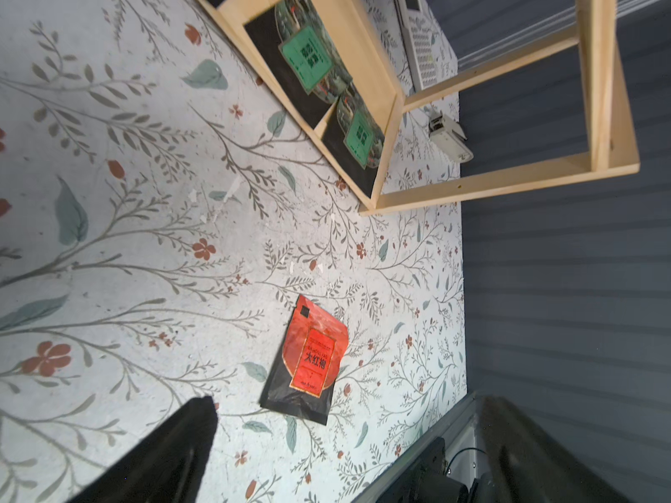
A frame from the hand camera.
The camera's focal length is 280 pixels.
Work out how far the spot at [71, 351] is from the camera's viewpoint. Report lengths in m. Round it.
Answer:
0.15
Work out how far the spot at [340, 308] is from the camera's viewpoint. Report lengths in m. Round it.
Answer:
0.30
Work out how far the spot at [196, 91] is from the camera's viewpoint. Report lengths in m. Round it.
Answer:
0.20
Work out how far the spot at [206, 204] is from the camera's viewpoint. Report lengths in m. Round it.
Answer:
0.20
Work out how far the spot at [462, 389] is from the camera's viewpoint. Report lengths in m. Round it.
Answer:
0.56
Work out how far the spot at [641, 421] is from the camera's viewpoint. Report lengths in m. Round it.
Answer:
0.46
